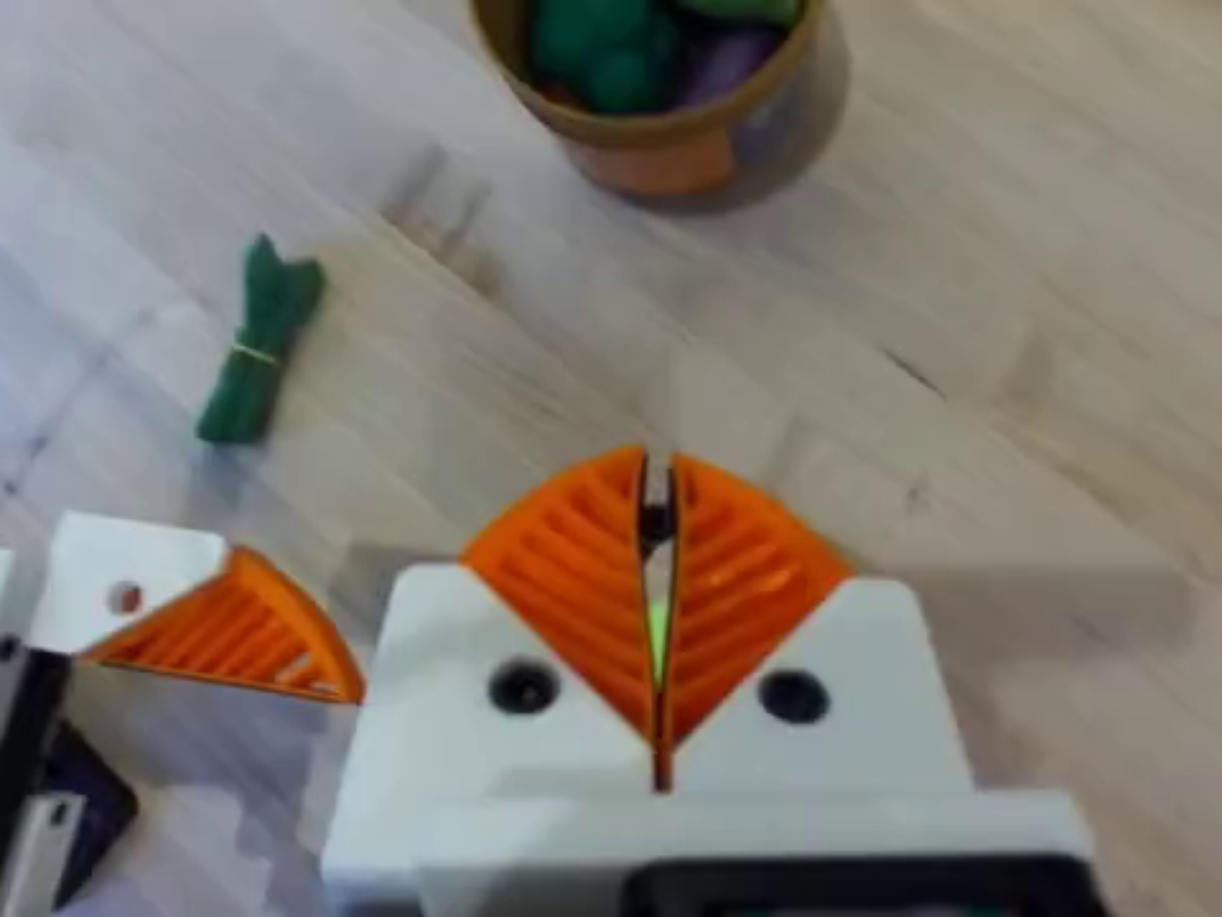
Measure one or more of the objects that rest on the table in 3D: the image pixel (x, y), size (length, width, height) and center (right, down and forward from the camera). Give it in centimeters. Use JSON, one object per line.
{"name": "green cloth bundle", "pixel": [281, 296], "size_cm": [9.8, 2.8, 2.6], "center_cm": [-16.8, -5.2, 45.3]}

